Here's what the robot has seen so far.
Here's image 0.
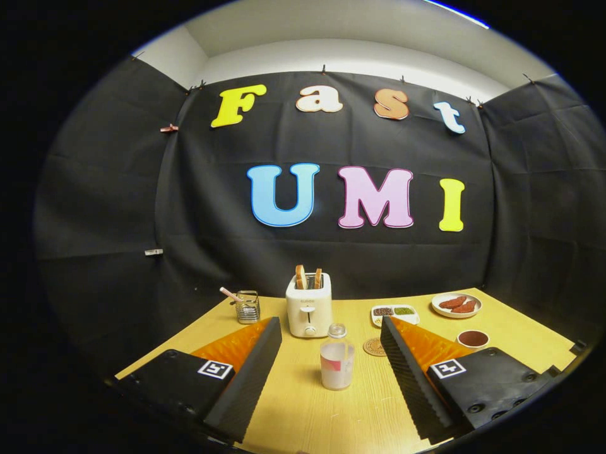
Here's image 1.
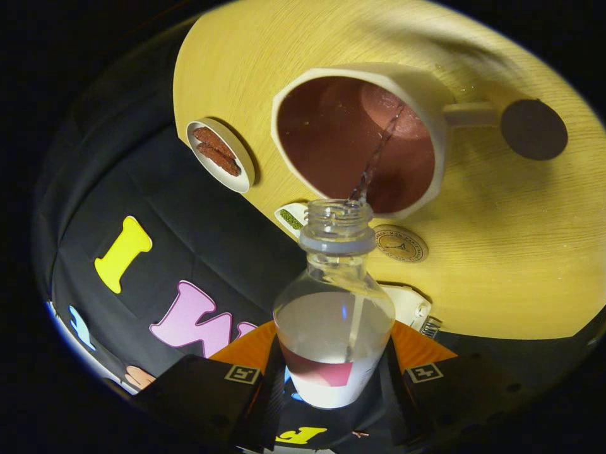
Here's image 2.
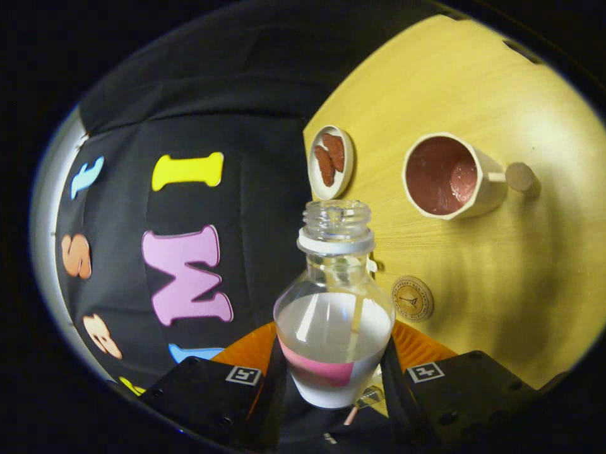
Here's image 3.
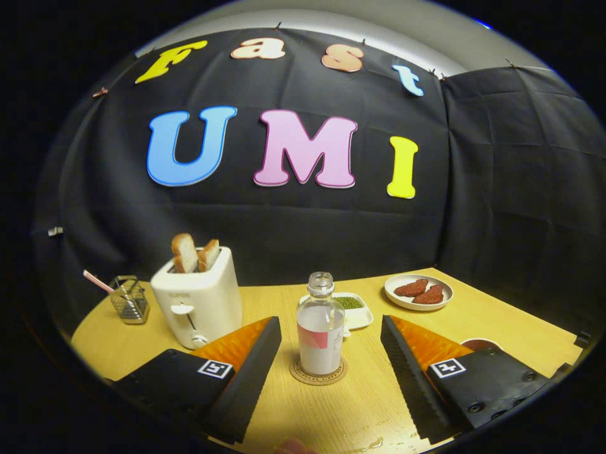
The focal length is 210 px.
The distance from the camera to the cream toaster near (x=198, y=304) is 25 cm.
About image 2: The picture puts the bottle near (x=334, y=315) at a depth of 8 cm.
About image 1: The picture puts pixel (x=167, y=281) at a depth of 57 cm.
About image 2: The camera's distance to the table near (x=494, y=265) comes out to 17 cm.
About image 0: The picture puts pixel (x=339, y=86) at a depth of 90 cm.
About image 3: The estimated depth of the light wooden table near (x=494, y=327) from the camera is 26 cm.
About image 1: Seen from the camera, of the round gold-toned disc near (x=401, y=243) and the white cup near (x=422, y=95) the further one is the round gold-toned disc.
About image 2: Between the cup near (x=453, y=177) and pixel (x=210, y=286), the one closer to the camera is the cup near (x=453, y=177).
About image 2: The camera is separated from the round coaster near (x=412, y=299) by 31 cm.
